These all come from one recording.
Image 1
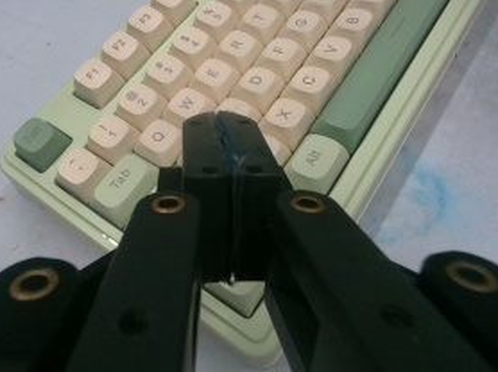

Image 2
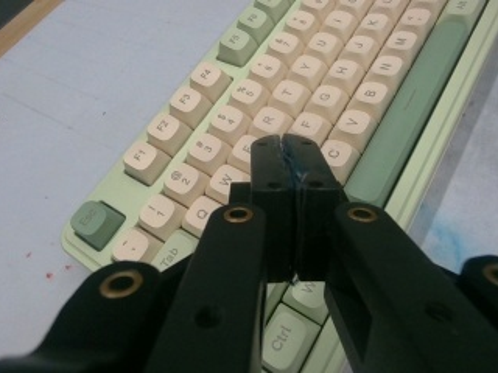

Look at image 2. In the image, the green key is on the left.
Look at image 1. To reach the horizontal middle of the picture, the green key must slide right.
